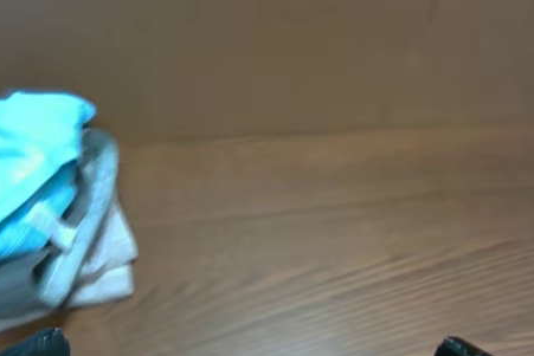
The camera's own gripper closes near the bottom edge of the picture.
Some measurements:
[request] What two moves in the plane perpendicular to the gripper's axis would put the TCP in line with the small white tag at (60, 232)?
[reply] left: 18.1 cm, then down: 10.2 cm
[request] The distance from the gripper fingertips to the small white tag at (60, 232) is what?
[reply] 32.0 cm
